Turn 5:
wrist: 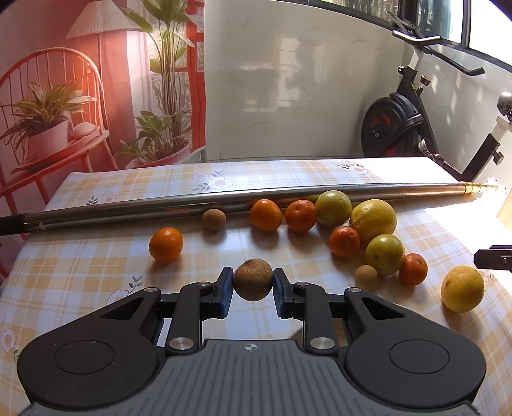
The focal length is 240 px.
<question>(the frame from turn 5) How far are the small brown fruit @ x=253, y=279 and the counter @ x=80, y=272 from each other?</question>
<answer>Roughly 220 millimeters</answer>
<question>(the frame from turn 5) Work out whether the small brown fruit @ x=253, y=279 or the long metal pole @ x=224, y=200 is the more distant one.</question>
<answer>The long metal pole</answer>
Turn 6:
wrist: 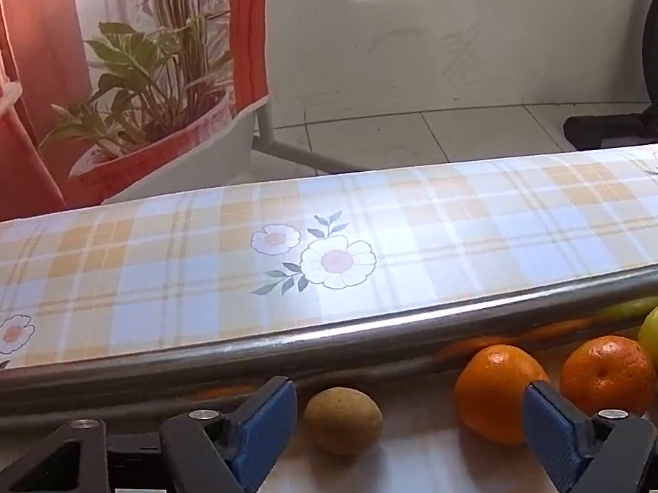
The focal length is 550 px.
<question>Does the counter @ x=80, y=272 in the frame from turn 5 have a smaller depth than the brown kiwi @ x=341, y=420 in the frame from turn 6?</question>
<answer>No</answer>
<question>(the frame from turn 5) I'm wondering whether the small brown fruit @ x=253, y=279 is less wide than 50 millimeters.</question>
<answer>Yes</answer>
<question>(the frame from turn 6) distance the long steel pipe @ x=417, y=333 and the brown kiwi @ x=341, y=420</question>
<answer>Roughly 46 millimeters</answer>
